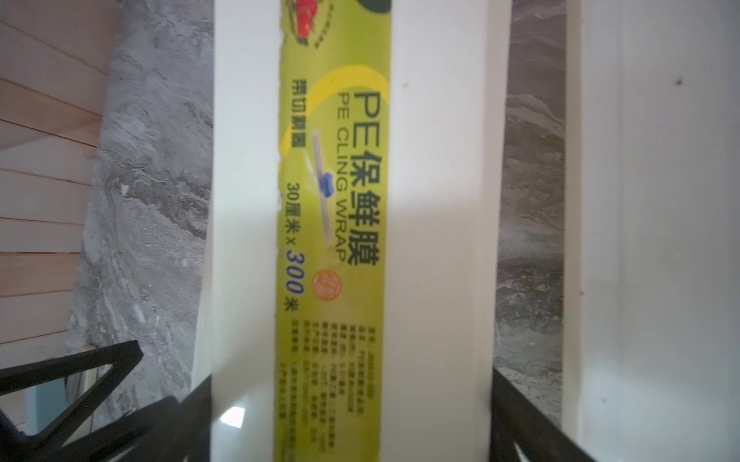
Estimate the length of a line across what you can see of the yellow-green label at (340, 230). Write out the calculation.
Real size ~ 2.8 cm
Opposite edges: (278, 229), (385, 231)
Apparent size = sqrt((385 - 278)**2 + (231 - 229)**2) = 107 px
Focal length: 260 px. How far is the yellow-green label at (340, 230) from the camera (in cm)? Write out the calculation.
Distance = focal length * real size / apparent size = 260 * 2.8 / 107 = 6.8 cm
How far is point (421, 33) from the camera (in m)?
0.064
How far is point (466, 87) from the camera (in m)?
0.062
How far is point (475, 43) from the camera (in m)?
0.062
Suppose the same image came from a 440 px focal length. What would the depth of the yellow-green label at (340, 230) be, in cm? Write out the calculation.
Distance = focal length * real size / apparent size = 440 * 2.8 / 107 = 11.5 cm
